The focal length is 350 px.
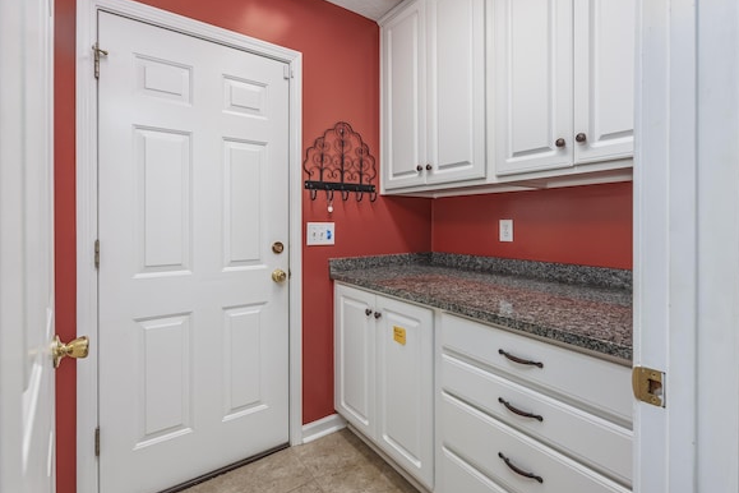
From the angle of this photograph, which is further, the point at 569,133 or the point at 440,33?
the point at 440,33

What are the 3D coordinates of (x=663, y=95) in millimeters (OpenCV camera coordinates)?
(411, -213, 498)

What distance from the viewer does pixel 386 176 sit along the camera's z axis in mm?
2148

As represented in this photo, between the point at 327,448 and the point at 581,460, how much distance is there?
1.30 metres

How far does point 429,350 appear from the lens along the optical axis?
4.64 feet

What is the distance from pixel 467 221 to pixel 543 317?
3.71ft

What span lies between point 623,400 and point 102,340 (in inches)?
69.4

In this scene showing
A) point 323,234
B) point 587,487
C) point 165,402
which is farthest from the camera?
point 323,234

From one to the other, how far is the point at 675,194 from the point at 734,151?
0.07 m

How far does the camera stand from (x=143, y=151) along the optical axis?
146cm

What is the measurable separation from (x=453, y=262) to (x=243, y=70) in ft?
5.16

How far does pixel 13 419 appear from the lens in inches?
11.3

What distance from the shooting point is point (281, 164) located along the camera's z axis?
5.94 ft

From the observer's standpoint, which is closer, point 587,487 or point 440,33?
point 587,487

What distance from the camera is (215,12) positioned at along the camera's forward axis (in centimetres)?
161

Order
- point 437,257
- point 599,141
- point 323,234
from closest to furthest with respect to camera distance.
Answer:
point 599,141, point 323,234, point 437,257

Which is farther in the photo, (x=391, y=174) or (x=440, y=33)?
(x=391, y=174)

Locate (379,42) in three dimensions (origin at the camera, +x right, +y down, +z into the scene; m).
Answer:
(0.06, -1.26, 2.16)

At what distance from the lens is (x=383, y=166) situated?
7.09 feet

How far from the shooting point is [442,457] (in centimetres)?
138

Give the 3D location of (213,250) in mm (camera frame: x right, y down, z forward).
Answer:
(-727, 19, 1643)

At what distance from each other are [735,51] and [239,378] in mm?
1907

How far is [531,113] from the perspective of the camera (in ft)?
4.64
